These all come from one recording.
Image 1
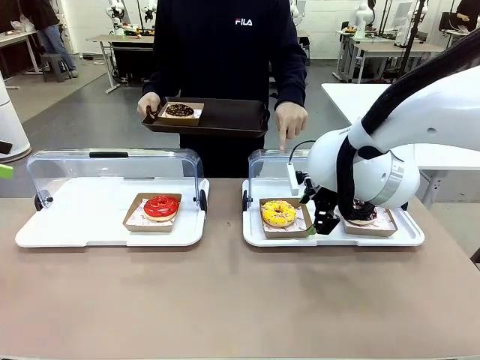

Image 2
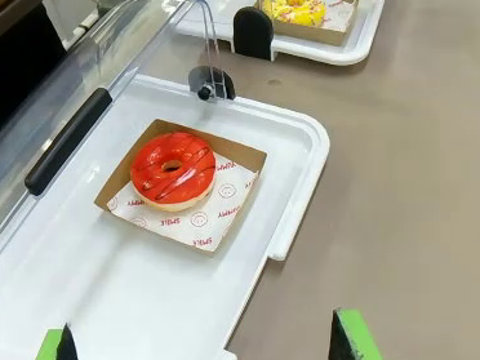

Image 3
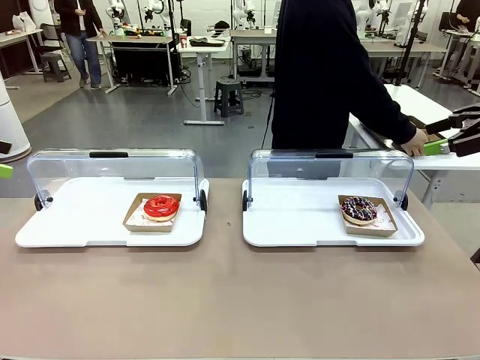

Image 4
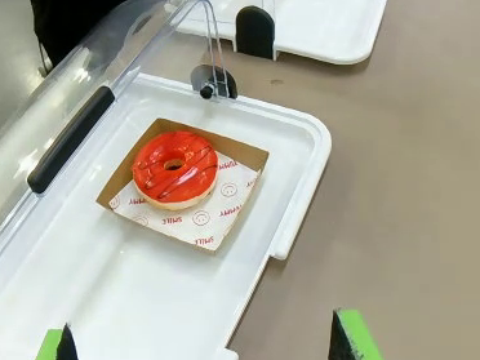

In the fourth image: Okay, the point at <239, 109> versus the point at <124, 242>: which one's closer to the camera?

The point at <124, 242>

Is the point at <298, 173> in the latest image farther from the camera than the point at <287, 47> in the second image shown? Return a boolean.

False

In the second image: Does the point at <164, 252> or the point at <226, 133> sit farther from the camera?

The point at <226, 133>

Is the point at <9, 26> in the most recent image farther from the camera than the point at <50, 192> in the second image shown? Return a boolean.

True

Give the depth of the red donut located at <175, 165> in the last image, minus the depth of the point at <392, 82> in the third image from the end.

-4.2 inches

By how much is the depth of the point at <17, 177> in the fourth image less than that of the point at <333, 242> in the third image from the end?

6.5 inches

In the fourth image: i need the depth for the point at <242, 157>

Roughly 20.1 inches

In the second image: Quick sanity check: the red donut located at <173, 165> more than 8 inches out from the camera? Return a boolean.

True

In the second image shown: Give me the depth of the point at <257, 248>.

Roughly 18.0 inches

